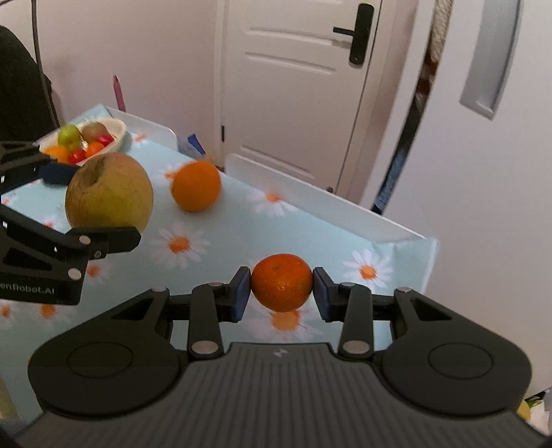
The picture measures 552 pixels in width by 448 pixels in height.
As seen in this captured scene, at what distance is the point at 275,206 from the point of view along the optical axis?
0.31 meters

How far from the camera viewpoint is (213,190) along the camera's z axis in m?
0.28

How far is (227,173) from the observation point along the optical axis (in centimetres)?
34.6

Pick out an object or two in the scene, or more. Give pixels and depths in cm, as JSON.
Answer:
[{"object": "small mandarin", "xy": [281, 282], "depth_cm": 12.8}, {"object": "daisy-print cloth", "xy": [224, 241], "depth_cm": 26.8}, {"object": "desk", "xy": [407, 262], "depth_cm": 22.9}]

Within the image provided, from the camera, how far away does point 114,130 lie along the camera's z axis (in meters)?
0.40

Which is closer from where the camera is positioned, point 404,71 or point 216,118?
point 404,71

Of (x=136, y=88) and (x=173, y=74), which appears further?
(x=173, y=74)

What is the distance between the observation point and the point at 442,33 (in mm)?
182

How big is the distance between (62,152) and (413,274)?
0.51 meters

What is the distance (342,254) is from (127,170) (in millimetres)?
221

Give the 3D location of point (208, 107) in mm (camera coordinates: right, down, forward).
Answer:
(-414, -613, 1386)

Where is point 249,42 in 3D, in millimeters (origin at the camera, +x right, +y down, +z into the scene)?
(-151, -847, 1082)

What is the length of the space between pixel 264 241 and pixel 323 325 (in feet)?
0.36

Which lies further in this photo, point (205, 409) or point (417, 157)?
point (417, 157)

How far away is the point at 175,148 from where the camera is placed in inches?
15.05

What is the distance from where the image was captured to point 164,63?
3.171ft

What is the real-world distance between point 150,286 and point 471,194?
37.5 cm

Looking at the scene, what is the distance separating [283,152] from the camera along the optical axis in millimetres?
1373
